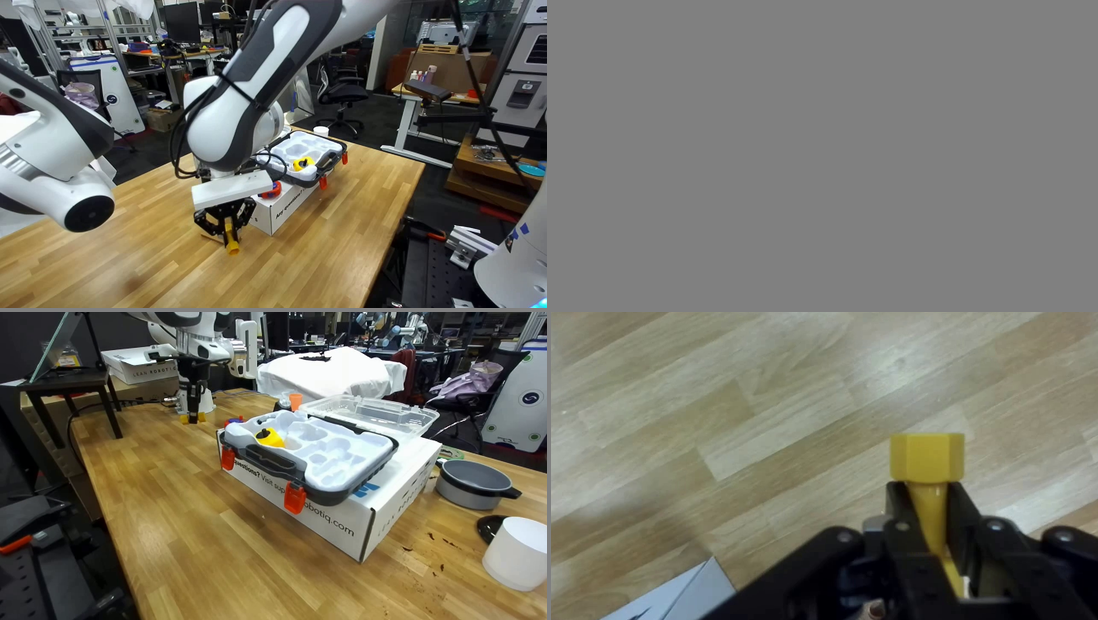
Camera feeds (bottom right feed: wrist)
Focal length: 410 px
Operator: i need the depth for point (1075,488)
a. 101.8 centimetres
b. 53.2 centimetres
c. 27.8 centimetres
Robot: c
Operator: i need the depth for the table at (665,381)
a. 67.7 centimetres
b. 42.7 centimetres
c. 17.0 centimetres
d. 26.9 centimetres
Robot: d
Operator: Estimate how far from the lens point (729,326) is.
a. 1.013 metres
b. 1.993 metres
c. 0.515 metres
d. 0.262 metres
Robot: d
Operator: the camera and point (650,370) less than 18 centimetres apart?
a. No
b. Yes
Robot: a
